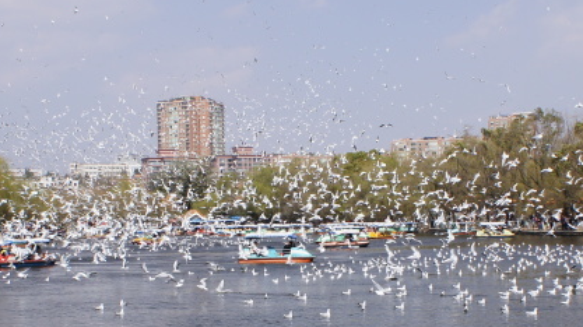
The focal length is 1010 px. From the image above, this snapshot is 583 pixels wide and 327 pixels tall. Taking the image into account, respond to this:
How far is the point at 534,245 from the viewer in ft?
249

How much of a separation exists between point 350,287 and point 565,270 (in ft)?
41.3

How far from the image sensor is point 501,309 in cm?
3235

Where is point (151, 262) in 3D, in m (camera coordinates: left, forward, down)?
(9.30, 67.67, 6.61)

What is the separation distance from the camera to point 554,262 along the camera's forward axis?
55.2 m

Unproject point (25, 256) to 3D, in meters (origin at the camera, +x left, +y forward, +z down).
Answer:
(15.83, 60.86, 5.59)

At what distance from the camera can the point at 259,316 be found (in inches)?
1261

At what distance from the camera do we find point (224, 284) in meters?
46.1

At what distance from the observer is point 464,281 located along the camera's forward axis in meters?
44.1

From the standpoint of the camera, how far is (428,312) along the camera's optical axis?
3194 centimetres

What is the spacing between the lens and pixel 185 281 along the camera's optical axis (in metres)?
48.1

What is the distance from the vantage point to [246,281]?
1875 inches

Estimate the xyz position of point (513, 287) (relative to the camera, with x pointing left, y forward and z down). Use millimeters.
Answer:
(-9084, 40864, 5059)
